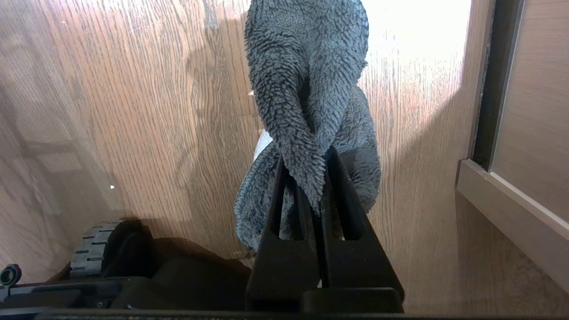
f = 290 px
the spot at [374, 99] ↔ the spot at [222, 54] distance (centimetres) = 25
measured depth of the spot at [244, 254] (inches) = 23
